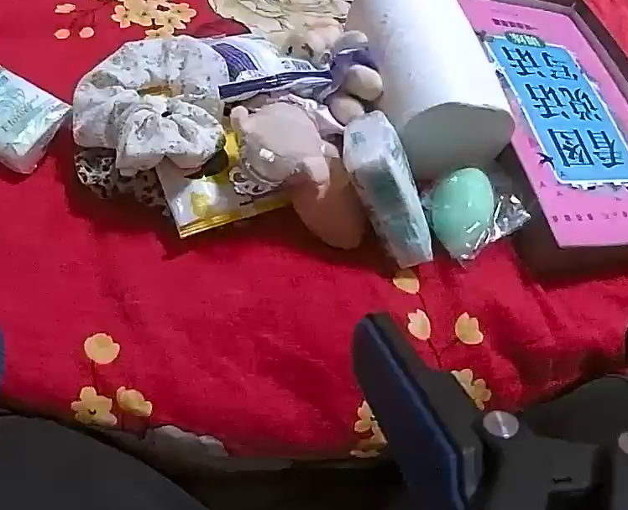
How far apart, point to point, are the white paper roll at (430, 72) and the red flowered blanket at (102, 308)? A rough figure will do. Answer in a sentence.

The distance from the white paper roll at (430, 72) to the red flowered blanket at (102, 308) is 23 cm.

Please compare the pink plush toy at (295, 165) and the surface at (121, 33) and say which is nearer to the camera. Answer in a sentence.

Checking the pink plush toy at (295, 165) against the surface at (121, 33), the one with less depth is the pink plush toy at (295, 165).

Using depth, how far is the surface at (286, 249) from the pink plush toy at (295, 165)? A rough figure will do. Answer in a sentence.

The distance from the surface at (286, 249) to the pink plush toy at (295, 165) is 5 cm.

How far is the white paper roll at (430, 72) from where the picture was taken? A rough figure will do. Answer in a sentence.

The range from the camera to the white paper roll at (430, 72) is 29 cm.

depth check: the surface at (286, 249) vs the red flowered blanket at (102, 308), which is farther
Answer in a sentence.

When the surface at (286, 249) and the red flowered blanket at (102, 308) are compared by camera distance, the farther is the surface at (286, 249).

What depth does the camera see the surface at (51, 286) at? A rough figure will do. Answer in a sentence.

The distance from the camera to the surface at (51, 286) is 25 cm.

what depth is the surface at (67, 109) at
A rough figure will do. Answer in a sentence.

In this image, the depth of the surface at (67, 109) is roughly 28 cm.

